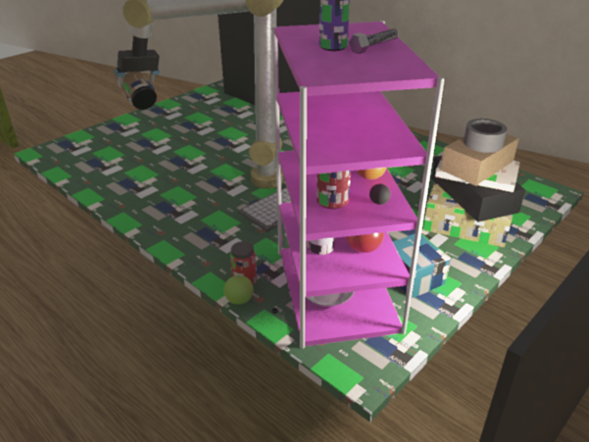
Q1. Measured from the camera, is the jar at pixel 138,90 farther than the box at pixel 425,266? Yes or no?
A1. yes

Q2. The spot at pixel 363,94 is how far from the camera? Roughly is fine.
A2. about 1.2 m

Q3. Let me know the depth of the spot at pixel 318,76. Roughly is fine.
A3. about 0.9 m

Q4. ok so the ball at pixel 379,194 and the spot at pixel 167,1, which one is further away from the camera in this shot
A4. the spot at pixel 167,1

